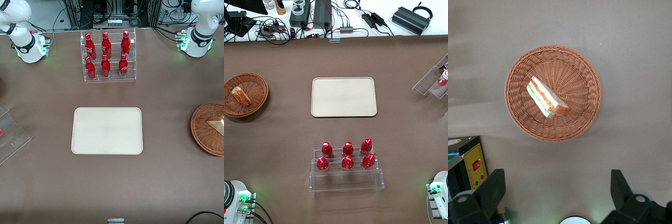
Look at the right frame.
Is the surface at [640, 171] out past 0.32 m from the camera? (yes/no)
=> Yes
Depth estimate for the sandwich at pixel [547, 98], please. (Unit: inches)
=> I'd estimate 19.7 in.
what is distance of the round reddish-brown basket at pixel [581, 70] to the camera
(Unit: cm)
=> The depth is 55.4 cm.
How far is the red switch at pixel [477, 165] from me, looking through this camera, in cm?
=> Depth: 61.7 cm.
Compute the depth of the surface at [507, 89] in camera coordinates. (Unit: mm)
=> Around 557 mm.
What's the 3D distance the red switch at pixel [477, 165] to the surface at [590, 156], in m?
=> Just about 0.383 m.
